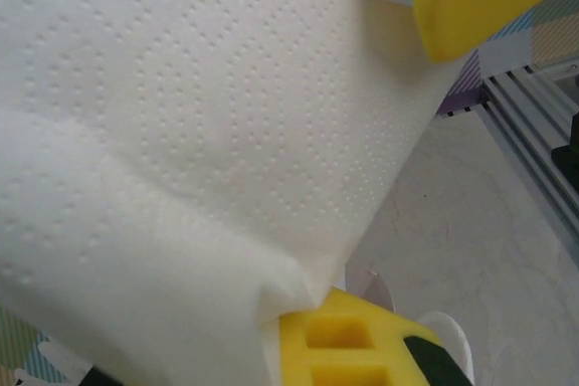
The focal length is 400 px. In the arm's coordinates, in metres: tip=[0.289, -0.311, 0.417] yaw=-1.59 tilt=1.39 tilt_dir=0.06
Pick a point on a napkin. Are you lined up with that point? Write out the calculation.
Napkin: pixel (187, 135)
Spot straight below the gripper: (275, 295)
Error right in the picture ≈ 0.011 m (as if seen from straight overhead; perspective puts the point's pixel left of the landing spot)
Error up in the picture ≈ -0.011 m (as if seen from straight overhead; perspective puts the point's pixel above the landing spot)
Picture right, in the arm's axes = (cos(yaw), sin(yaw)) = (cos(-1.59), sin(-1.59)) = (-0.019, -1.000)
Picture up, in the arm's axes = (-sin(yaw), cos(yaw)) = (1.000, -0.019)
Move = error right × picture right + error up × picture up = 0.011 × (-0.019, -1.000) + (-0.011) × (1.000, -0.019) = (-0.011, -0.011) m
Goal = tip + move = (0.289, -0.311) + (-0.011, -0.011) = (0.278, -0.322) m
Length of the move = √((-0.011)² + (-0.011)²) = 0.016 m
Lined up (within 0.02 m)? 0.016 < 0.02, so yes
